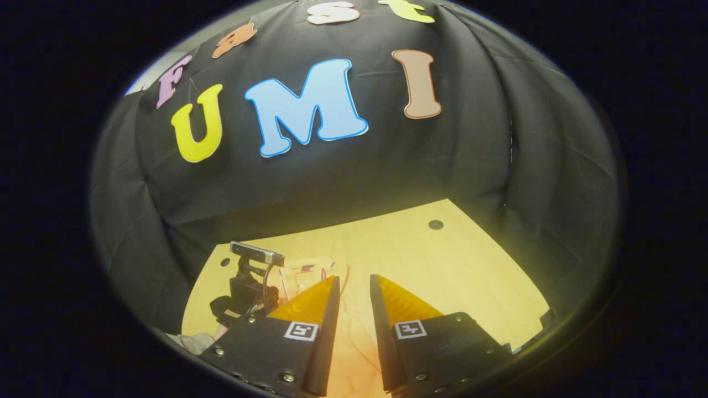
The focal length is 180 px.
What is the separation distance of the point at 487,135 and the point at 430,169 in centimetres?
30.1

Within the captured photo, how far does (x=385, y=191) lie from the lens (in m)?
0.661

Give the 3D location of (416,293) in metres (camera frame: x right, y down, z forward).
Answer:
(0.150, 0.247, 0.361)

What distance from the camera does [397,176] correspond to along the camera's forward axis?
2.070ft

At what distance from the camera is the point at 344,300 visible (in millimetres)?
380

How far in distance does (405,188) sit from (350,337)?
1.929 ft

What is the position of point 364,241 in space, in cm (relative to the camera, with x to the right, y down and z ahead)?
(3.4, 14.8, 60.0)

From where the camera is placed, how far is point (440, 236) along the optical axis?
0.537 metres

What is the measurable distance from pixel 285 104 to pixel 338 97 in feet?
0.559

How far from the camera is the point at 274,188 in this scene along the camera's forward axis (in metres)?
0.591

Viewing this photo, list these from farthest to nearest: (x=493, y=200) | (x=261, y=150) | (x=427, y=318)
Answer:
(x=493, y=200) → (x=261, y=150) → (x=427, y=318)

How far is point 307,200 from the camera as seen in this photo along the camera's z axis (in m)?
0.637

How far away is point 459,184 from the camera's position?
651 mm

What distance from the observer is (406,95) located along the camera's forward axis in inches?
18.20

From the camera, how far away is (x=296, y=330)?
6.0 cm

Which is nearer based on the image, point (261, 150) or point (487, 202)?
point (261, 150)

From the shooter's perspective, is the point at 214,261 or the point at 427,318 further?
the point at 214,261

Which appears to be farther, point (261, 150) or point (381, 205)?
point (381, 205)

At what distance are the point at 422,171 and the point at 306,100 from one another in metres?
0.504

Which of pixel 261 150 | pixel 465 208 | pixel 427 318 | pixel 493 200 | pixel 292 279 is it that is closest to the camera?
pixel 427 318

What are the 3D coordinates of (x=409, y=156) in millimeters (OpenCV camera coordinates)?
(193, -192, 592)

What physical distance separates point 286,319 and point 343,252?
50.2 centimetres

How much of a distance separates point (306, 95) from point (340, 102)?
0.364ft
